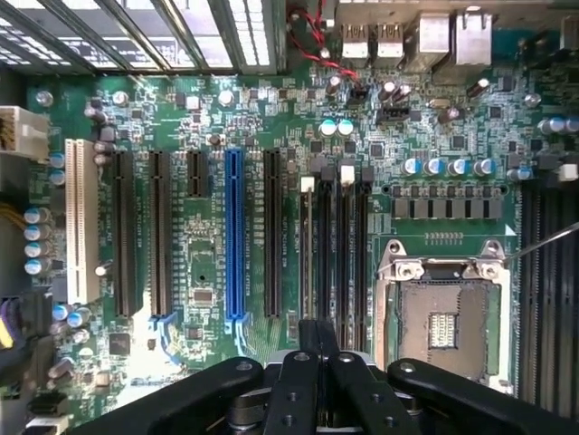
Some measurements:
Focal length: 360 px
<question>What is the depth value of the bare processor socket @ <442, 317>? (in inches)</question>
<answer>About 7.9 inches.</answer>
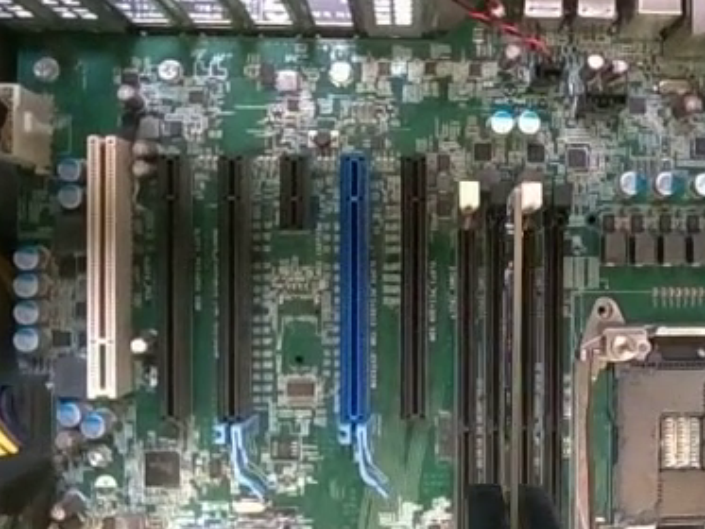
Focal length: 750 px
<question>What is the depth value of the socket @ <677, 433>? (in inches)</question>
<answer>About 9.9 inches.</answer>
